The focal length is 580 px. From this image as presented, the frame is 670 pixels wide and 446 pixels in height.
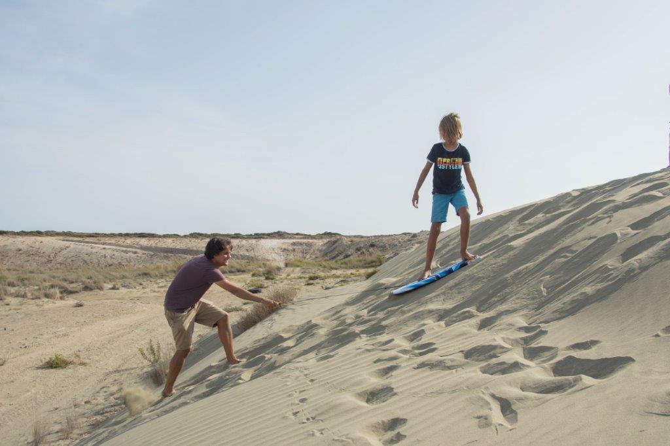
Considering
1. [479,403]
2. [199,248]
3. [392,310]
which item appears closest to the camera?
[479,403]

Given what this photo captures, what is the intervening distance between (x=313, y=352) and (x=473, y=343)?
195cm

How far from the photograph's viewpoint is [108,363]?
9328mm

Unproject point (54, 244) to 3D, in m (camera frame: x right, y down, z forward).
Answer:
(-17.76, 1.39, 36.56)

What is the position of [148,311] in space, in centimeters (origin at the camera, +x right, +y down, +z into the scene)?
(-464, 220, 1434)

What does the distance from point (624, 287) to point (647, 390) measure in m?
1.73

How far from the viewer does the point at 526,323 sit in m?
4.33

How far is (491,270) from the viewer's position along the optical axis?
625 cm

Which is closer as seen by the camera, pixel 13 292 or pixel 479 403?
pixel 479 403

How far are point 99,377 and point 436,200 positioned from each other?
5.65 metres

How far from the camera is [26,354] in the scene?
10.2 metres

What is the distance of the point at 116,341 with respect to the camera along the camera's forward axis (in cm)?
1093

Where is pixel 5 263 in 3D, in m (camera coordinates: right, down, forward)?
(-18.82, 2.30, 32.97)

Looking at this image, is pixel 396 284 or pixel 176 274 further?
pixel 396 284

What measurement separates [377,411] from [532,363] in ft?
3.18

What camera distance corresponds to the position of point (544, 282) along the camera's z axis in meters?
5.12

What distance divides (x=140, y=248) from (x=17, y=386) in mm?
30833

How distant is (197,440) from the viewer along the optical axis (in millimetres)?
3867

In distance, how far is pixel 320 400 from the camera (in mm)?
3854

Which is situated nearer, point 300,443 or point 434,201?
point 300,443

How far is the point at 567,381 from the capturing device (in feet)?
9.84

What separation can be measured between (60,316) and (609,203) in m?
12.3

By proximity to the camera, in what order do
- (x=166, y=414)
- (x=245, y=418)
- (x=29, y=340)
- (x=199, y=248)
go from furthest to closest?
(x=199, y=248)
(x=29, y=340)
(x=166, y=414)
(x=245, y=418)
